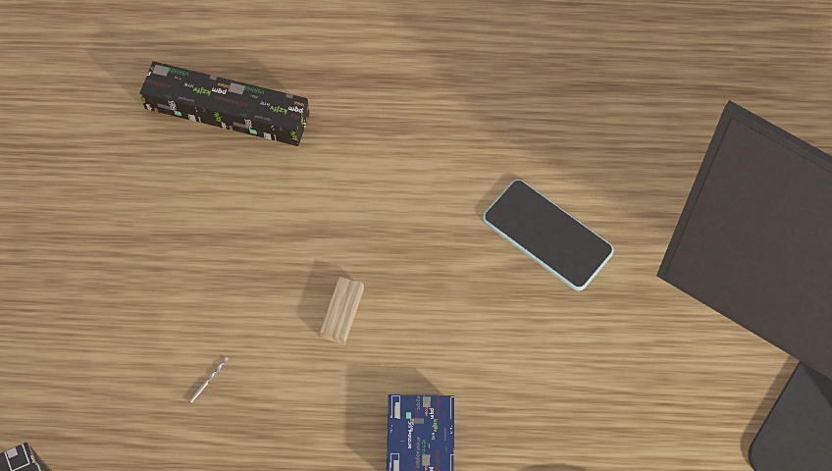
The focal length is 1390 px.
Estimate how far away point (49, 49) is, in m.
1.698
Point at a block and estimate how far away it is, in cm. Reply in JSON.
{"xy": [341, 310], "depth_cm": 153.7}
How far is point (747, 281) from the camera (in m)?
1.328
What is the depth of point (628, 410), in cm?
150.8
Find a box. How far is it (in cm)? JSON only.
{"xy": [225, 103], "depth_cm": 162.2}
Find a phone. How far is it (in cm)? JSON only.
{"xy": [547, 235], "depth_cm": 158.7}
